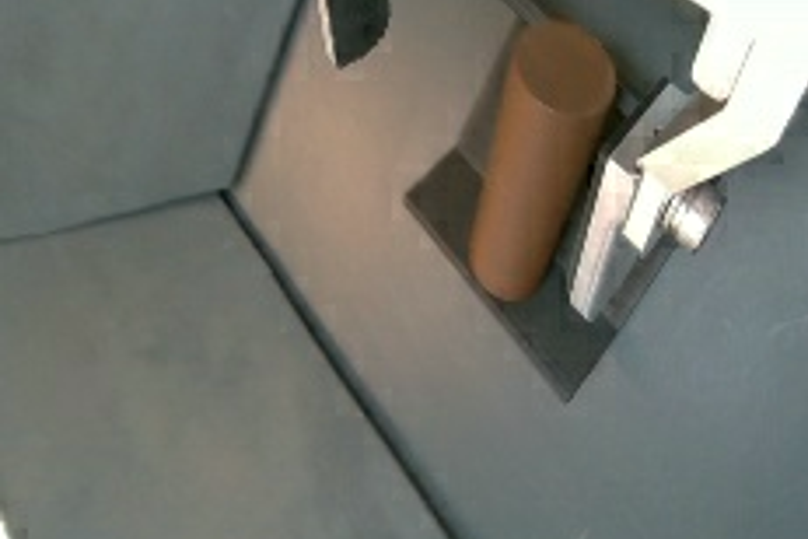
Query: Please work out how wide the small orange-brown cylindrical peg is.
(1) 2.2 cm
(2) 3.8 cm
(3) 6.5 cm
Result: (2) 3.8 cm
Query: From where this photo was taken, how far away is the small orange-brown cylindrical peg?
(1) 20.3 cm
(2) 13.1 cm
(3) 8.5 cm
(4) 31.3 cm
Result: (1) 20.3 cm
